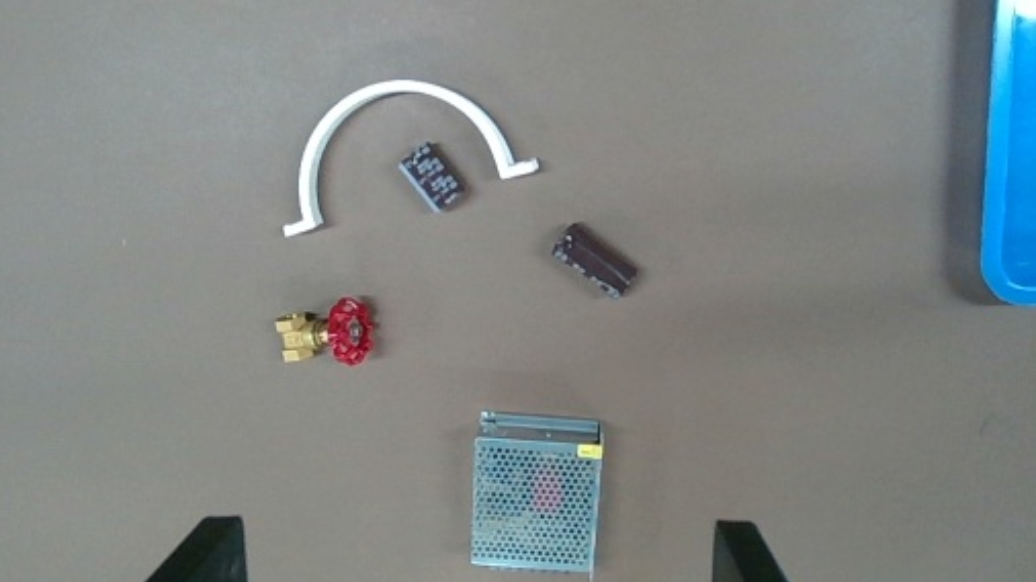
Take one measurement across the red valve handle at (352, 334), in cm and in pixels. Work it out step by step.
True span ≈ 5.2 cm
Edge pixels: (352, 298), (352, 365)
Span in the image = 365 − 298 = 67 px
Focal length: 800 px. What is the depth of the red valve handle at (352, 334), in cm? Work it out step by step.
Depth = focal length × true span ÷ span in the image = 800 × 5.2 ÷ 67 = 62.1 cm
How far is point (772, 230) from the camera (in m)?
0.61
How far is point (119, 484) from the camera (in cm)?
68.0
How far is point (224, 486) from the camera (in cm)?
67.5
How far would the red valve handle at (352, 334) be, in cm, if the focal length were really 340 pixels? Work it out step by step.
Depth = focal length × true span ÷ span in the image = 340 × 5.2 ÷ 67 = 26.4 cm
